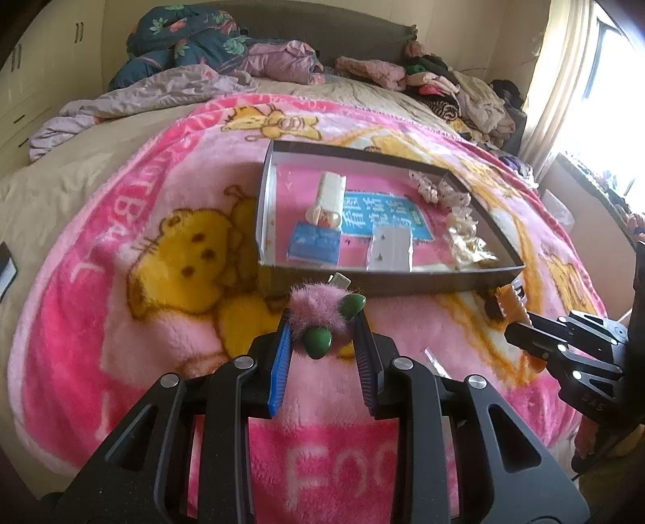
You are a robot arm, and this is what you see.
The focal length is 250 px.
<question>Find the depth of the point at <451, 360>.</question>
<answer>18.6 cm</answer>
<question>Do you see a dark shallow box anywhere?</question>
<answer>yep</answer>
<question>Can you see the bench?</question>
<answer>nope</answer>
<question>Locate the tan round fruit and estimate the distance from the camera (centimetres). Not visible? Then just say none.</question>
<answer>none</answer>
